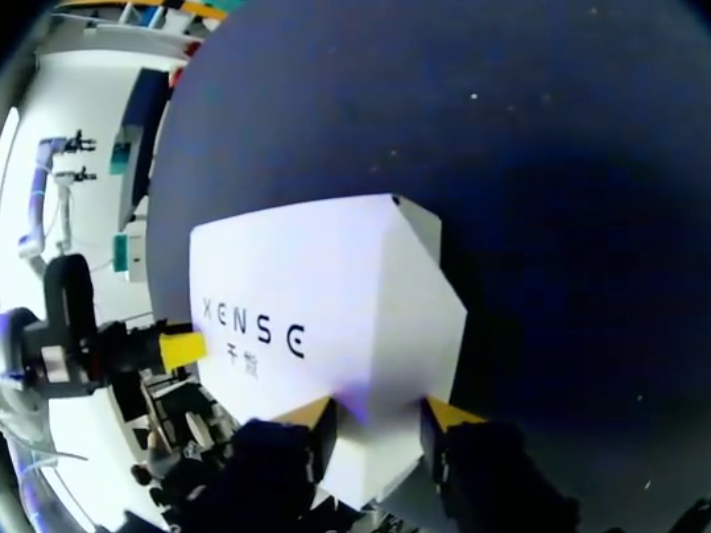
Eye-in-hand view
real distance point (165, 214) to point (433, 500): 0.571 m
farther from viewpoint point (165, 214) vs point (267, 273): point (165, 214)
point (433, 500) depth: 0.128 m
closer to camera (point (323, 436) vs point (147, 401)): point (323, 436)
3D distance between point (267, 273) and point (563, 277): 0.139 m
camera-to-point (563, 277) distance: 0.091 m
